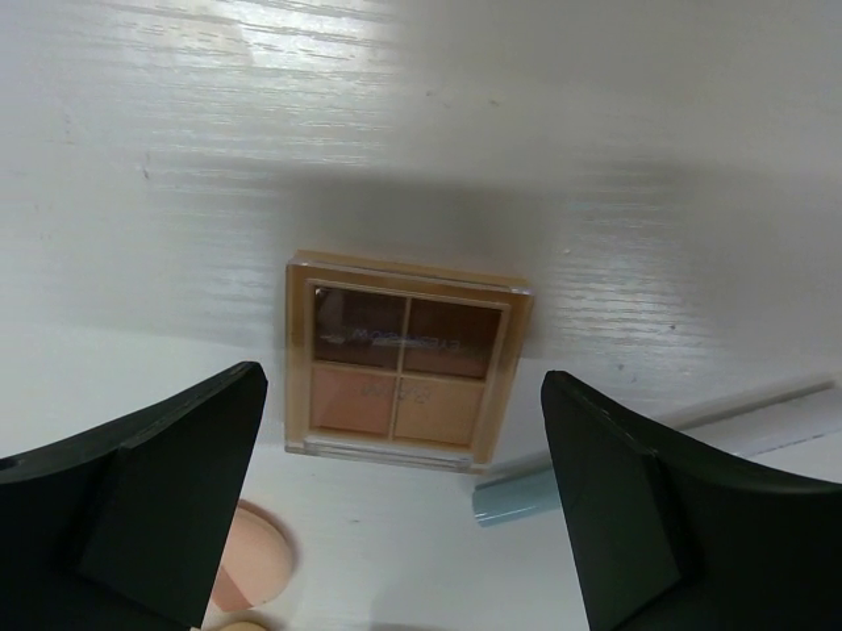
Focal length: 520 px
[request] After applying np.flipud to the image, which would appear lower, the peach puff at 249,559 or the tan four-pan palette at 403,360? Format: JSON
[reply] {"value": "the tan four-pan palette"}
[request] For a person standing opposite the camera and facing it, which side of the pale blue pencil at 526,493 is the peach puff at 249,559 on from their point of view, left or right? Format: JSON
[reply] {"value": "right"}
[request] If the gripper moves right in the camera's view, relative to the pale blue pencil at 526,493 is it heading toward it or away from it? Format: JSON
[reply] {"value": "toward it"}
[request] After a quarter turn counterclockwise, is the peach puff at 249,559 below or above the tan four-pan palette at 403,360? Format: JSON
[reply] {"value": "below"}
